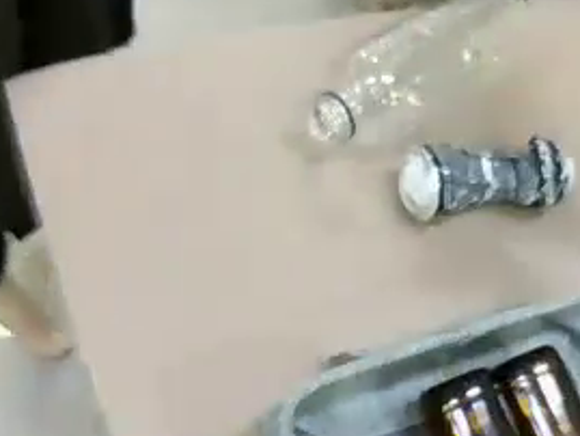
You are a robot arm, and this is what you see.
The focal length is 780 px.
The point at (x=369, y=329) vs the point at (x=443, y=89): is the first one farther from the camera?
no
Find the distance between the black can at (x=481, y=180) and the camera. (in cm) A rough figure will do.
57 cm
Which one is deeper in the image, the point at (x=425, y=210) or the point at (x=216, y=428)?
the point at (x=425, y=210)
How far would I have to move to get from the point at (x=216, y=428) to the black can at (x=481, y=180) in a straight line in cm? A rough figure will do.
27 cm
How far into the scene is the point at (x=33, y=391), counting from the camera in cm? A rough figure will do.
131 cm
